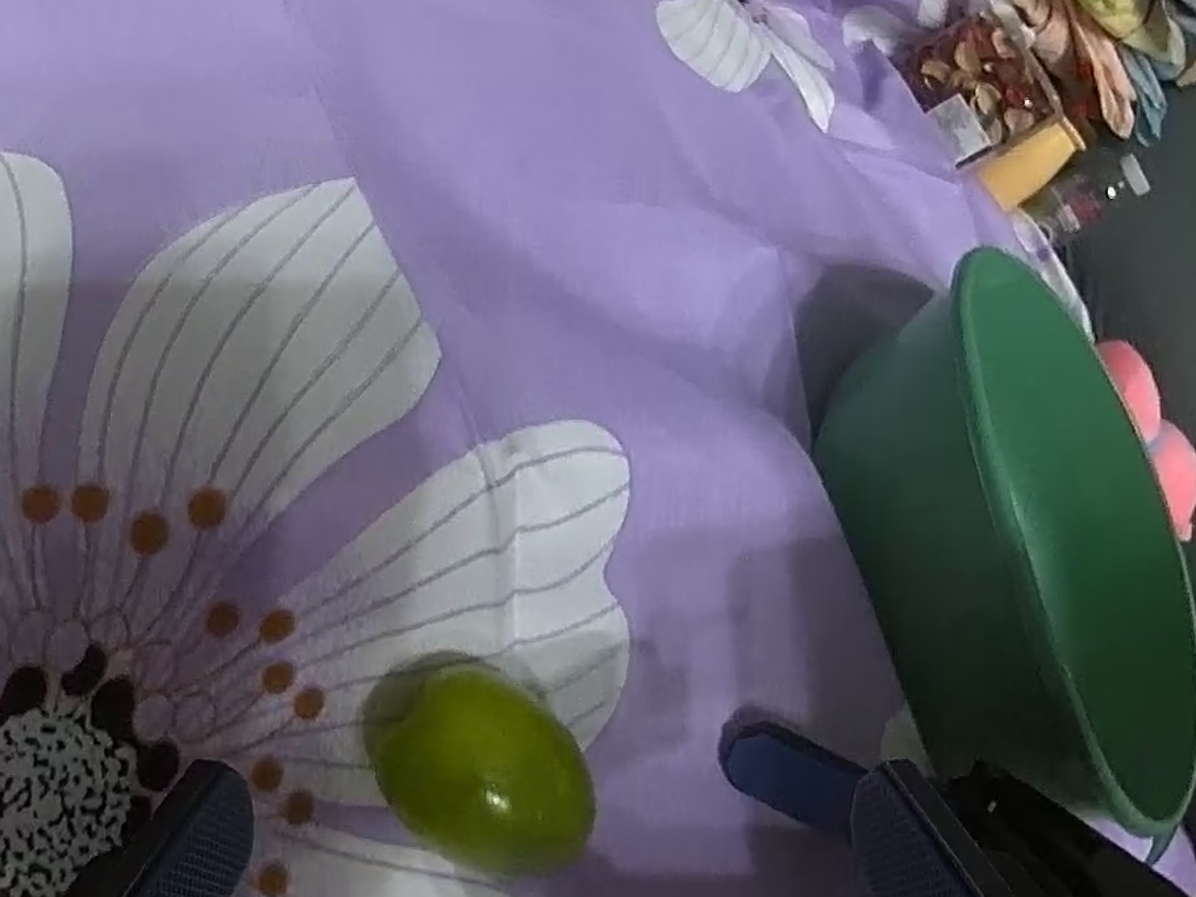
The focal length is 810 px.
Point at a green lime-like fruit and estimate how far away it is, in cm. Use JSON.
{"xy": [483, 770], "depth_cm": 12.9}
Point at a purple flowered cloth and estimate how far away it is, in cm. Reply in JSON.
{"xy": [326, 140], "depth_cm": 16.7}
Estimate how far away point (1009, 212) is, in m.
0.627
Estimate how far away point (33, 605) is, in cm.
9.7
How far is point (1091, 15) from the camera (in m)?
0.463
